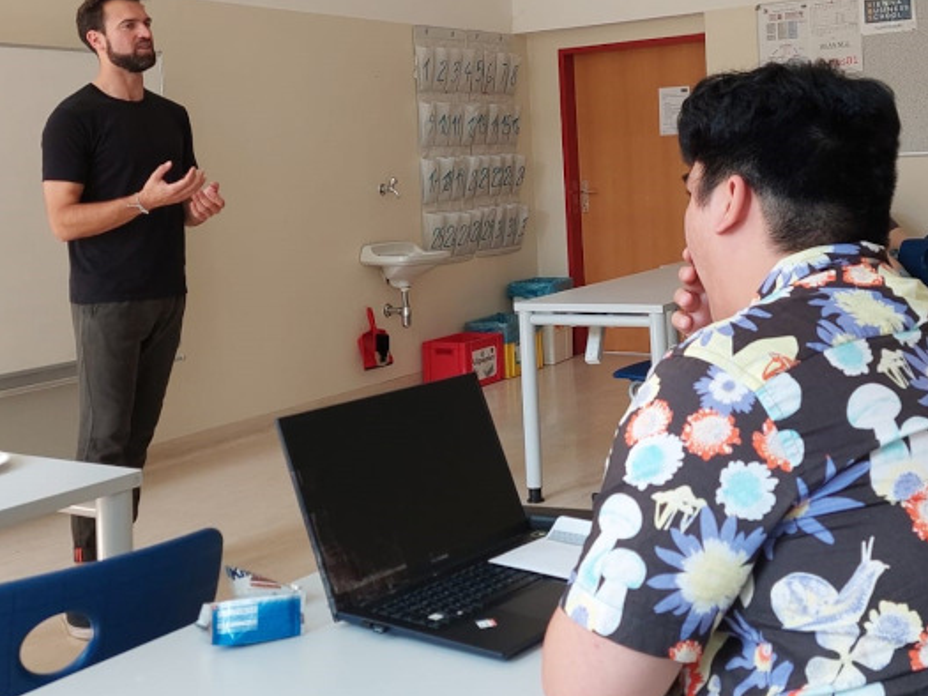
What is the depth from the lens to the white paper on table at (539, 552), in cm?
144.3
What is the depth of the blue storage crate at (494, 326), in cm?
698.8
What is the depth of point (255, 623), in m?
1.252
